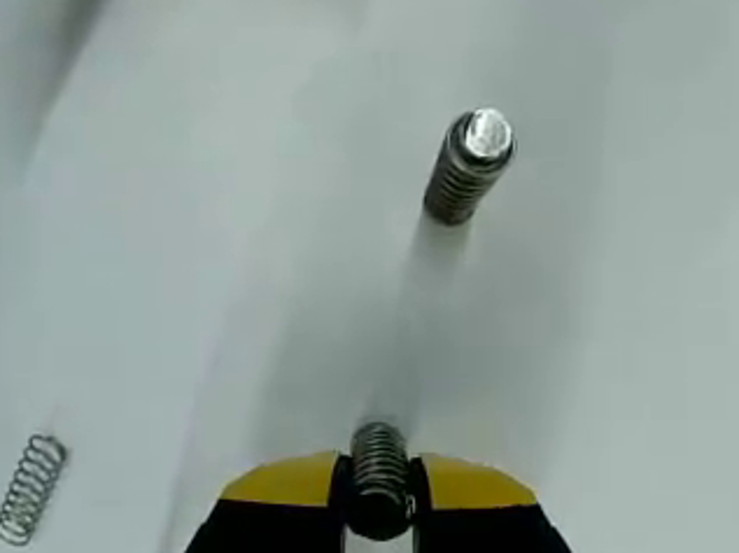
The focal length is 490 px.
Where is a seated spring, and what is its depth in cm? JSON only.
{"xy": [469, 171], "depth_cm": 10.3}
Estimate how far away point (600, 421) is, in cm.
14.4
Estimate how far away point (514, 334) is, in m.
0.15
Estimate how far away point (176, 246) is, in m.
0.15
